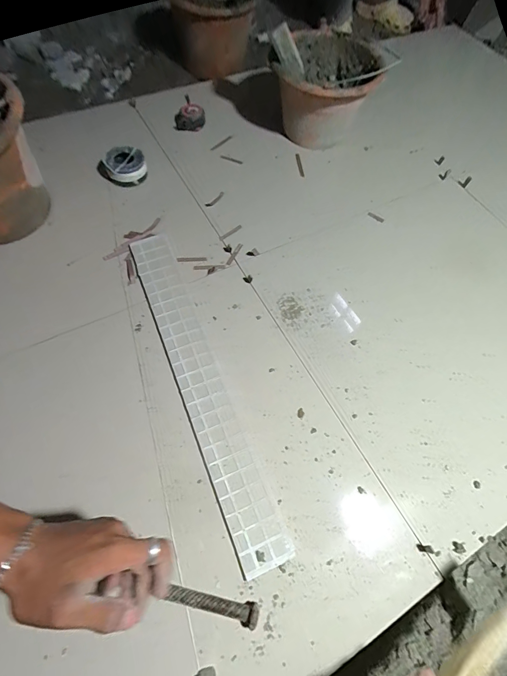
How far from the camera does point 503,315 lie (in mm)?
652

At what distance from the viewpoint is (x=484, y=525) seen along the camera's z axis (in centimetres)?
48.5

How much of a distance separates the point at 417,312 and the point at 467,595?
449mm

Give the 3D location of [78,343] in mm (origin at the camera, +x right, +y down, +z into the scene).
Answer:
(-296, 9, 565)

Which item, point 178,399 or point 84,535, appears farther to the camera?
point 178,399

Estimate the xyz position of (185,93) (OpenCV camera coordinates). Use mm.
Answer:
(-169, -609, 829)

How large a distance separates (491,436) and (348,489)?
26.1 centimetres

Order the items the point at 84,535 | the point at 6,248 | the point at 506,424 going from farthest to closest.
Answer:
the point at 6,248, the point at 506,424, the point at 84,535

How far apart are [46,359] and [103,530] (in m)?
0.358

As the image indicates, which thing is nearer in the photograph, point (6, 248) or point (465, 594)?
point (465, 594)

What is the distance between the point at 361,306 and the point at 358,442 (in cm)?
25.3

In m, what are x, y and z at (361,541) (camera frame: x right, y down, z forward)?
(0.151, 0.286, 0.467)

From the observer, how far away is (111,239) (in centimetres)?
66.3

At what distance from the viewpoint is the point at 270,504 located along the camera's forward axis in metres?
0.474

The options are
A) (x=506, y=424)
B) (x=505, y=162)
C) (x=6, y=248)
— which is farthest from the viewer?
(x=505, y=162)

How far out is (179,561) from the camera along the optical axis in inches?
17.65

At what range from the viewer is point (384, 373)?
584 mm

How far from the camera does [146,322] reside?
59.0cm

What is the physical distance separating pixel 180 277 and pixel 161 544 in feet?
1.461

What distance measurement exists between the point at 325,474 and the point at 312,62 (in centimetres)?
88.7

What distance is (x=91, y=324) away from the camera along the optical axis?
0.562 meters

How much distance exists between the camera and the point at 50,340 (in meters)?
0.555

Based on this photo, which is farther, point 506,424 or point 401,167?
point 401,167
